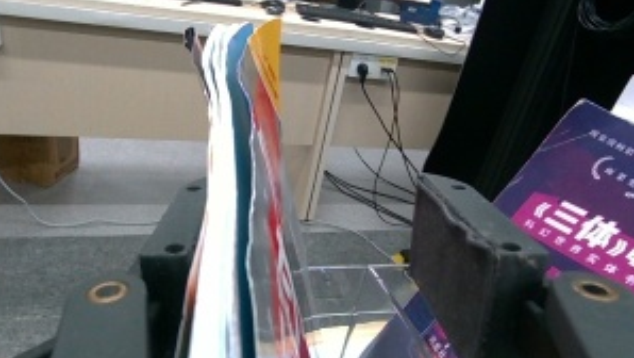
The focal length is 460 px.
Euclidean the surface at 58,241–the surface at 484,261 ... 1.6 meters
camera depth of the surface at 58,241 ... 1.4 meters
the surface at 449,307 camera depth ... 0.1 meters
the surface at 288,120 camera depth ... 1.6 meters
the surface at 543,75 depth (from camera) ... 1.3 meters
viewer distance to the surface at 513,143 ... 1.4 meters
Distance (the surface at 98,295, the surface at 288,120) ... 1.5 meters
